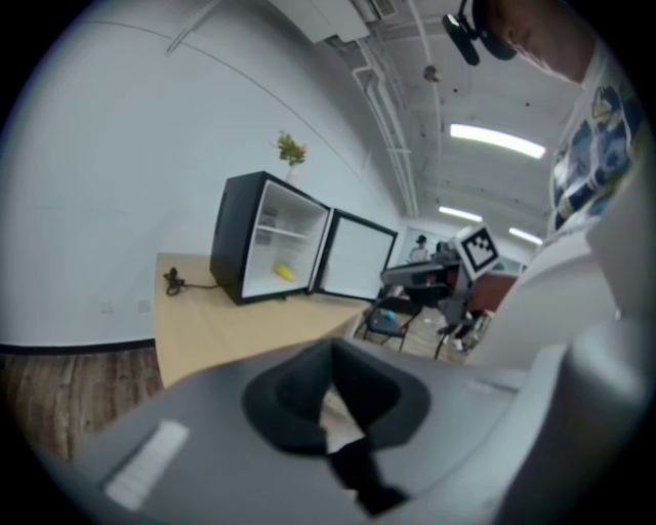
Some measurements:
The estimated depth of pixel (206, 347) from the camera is 0.29 m.
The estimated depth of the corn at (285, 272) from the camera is 0.79 m.
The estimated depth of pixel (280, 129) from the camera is 1.05 m.
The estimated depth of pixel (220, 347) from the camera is 0.31 m.
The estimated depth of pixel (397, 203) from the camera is 4.55 m.
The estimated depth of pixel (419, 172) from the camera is 3.65 m.
